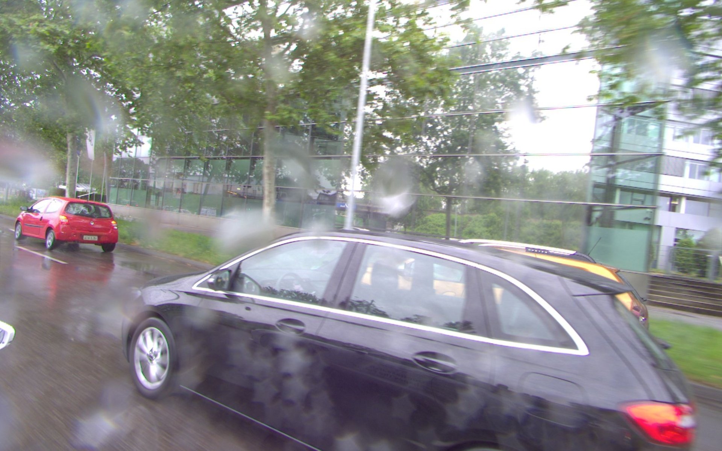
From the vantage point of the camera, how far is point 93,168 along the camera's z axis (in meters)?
56.2

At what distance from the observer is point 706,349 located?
7.28 meters

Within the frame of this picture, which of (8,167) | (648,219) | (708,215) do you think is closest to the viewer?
(648,219)

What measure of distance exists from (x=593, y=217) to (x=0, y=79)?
102 ft

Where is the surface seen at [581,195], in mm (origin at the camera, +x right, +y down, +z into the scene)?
(9088, -1614, 15436)

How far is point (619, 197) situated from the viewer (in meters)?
14.7

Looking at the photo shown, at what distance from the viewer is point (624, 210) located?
14.6m

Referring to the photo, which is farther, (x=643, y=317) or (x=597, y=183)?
(x=597, y=183)

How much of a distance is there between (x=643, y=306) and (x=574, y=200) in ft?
51.9

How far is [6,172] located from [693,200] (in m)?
63.7

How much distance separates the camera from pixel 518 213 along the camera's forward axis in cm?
1661

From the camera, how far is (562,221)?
15.7 metres

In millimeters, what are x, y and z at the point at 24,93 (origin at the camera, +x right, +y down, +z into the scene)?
(-19795, -8048, 21741)

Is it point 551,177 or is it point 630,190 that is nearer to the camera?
point 630,190

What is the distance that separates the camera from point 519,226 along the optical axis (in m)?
16.6

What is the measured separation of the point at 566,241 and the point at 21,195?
34756 millimetres

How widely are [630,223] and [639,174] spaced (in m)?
1.86

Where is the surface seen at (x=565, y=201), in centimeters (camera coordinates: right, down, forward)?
(860, -141, 1573)

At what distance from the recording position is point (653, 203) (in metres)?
14.1

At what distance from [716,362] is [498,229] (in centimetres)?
1097

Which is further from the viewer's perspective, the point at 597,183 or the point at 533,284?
the point at 597,183

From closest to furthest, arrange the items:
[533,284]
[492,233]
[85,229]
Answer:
[533,284]
[85,229]
[492,233]

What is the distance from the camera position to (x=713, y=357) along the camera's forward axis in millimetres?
6590
